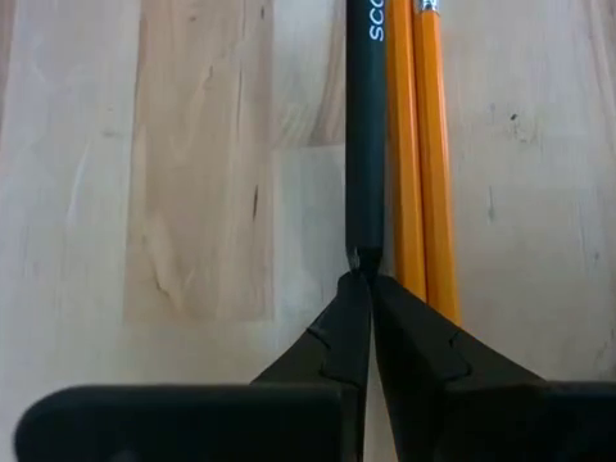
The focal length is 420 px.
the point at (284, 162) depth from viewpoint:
0.105 m
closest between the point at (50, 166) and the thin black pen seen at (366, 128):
the thin black pen seen at (366, 128)
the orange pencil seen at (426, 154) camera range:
0.095 m
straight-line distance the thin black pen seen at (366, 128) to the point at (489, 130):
0.031 m
